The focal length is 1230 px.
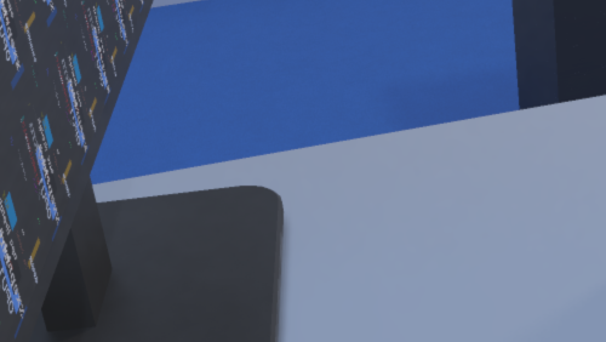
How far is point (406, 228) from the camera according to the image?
2.204ft

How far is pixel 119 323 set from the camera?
0.607m

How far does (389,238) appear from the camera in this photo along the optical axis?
26.18 inches

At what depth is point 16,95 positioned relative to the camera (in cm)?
48.5

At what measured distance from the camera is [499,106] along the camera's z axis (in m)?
2.853

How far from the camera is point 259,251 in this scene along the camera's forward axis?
0.651 metres

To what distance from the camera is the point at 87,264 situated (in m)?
0.605

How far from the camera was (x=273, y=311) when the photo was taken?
1.965 feet
